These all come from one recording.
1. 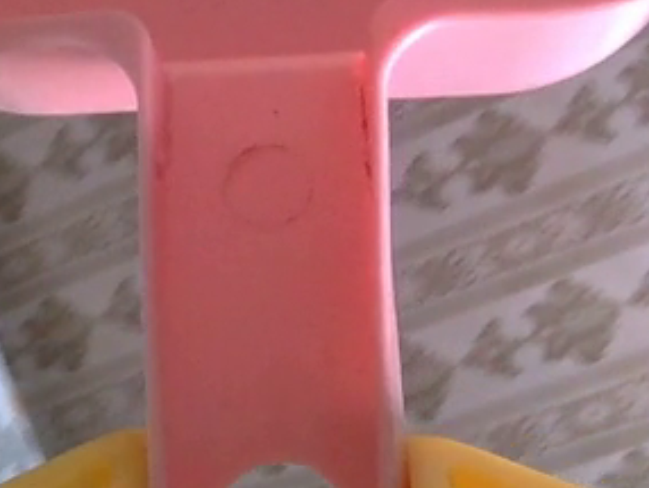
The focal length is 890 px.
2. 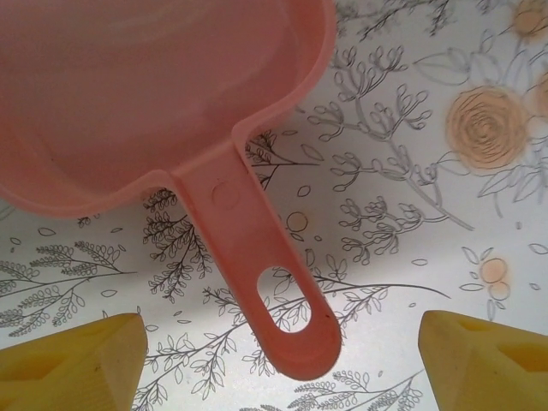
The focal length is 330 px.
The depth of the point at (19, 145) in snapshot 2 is 5.2 in.
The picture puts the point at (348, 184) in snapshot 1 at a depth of 3.5 in.
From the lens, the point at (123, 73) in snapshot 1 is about 3.6 in away.
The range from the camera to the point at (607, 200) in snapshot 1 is 26.8 in.
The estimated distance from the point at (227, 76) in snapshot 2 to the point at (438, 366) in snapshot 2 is 5.1 in.
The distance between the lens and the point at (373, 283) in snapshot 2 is 5.9 in.
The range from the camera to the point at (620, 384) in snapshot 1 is 27.6 in.
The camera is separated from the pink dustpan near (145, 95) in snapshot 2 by 5.6 in.
